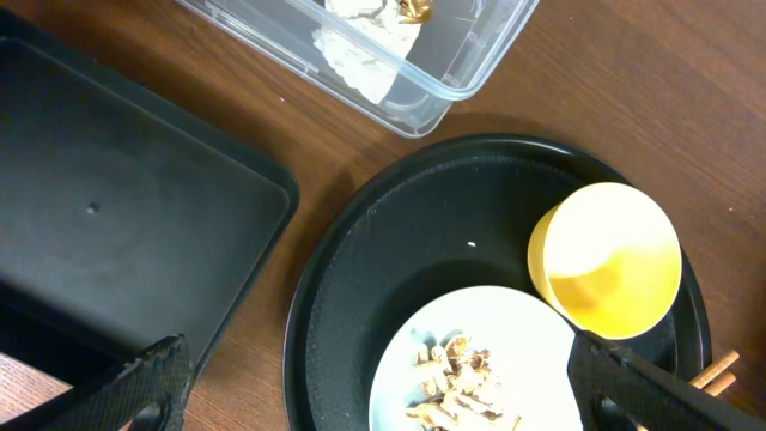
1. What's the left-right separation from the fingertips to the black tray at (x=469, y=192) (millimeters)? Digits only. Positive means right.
74
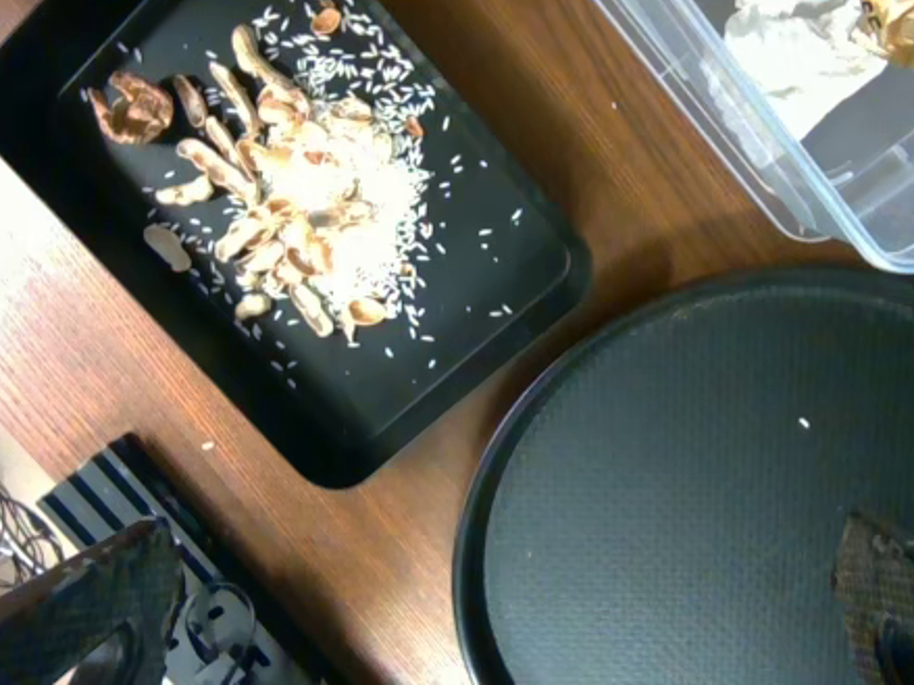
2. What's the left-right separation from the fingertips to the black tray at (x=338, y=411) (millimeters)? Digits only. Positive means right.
-98
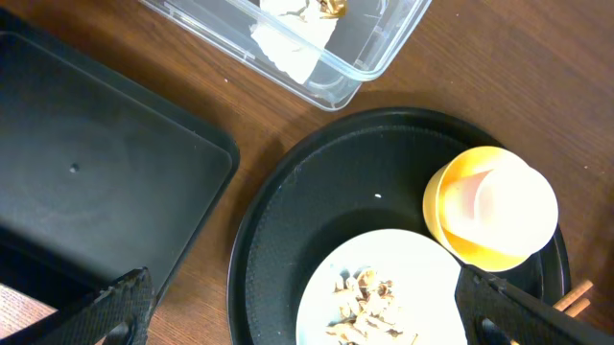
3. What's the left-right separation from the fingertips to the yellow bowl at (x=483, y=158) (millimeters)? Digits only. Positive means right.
171
